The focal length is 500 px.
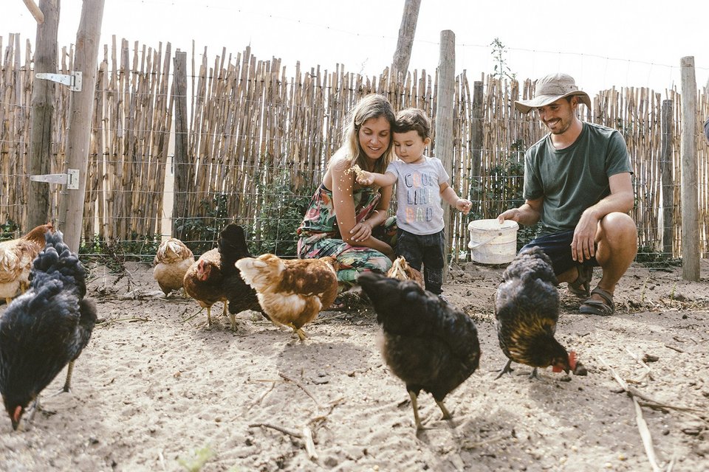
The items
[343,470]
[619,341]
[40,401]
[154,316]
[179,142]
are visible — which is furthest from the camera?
[179,142]

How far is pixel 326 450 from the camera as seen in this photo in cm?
232

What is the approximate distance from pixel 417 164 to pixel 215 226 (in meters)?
3.10

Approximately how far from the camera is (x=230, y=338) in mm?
3875

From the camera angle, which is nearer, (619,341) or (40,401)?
(40,401)

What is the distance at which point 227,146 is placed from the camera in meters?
6.44

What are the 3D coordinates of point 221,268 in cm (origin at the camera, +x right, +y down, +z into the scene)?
(-105, 25, 397)

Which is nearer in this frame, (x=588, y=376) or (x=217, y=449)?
(x=217, y=449)

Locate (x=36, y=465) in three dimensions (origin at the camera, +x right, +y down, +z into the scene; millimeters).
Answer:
(-1358, 983, 2148)

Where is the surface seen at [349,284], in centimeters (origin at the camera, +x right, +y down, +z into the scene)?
(-4, 43, 445)

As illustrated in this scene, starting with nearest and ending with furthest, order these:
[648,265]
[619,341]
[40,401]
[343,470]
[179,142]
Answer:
[343,470], [40,401], [619,341], [179,142], [648,265]

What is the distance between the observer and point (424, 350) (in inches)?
94.4

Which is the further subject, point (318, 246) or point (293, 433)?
point (318, 246)

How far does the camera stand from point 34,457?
7.25 feet

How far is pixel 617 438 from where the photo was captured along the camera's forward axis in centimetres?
238

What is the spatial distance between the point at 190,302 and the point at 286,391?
243 cm

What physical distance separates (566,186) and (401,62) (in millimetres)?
5358

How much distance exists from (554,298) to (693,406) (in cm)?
87

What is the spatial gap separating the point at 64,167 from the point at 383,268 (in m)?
4.37

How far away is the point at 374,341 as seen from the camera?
375cm

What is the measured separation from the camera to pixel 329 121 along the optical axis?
6.65 meters

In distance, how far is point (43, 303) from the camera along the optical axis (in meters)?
2.57

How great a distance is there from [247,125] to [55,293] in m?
4.13
